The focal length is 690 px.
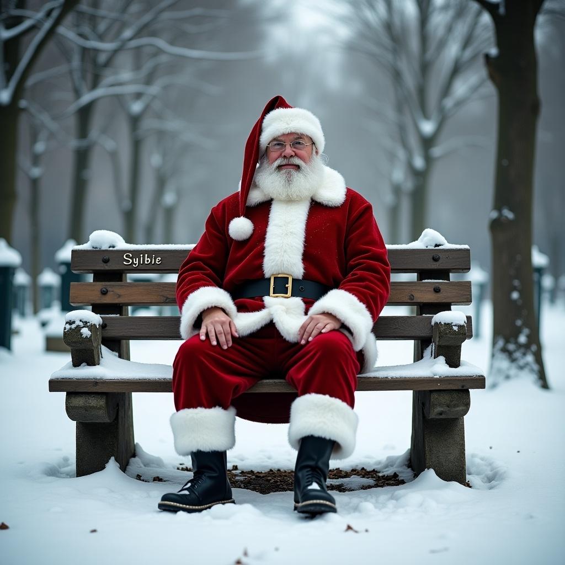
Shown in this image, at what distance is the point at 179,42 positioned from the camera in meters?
17.2

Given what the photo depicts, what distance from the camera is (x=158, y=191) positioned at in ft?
68.6

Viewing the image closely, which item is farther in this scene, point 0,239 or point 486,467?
point 0,239

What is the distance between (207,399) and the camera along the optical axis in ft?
9.71

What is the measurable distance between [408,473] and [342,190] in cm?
154

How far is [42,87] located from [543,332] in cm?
1446

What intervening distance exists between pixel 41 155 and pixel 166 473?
609 inches

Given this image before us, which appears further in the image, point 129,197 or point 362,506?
point 129,197

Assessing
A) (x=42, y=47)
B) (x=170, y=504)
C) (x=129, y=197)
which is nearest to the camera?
(x=170, y=504)

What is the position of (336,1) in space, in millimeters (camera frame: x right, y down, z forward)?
(1110, -5742, 14031)

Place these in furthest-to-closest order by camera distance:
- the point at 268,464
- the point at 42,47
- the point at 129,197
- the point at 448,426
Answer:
the point at 129,197
the point at 42,47
the point at 268,464
the point at 448,426

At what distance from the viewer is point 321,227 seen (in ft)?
11.3

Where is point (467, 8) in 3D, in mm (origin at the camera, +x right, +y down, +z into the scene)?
(3577, -5319, 13312)

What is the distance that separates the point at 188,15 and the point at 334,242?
904 cm

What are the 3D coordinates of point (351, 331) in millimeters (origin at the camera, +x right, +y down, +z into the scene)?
(311, 219, 3084)

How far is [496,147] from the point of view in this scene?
6.60 meters

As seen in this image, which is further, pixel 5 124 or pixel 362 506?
pixel 5 124

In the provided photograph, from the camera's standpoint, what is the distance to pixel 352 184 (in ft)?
100

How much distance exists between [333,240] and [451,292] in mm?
734

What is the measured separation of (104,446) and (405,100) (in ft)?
40.7

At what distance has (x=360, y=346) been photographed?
10.2 ft

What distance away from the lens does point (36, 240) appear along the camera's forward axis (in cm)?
1717

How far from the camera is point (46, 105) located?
1939cm
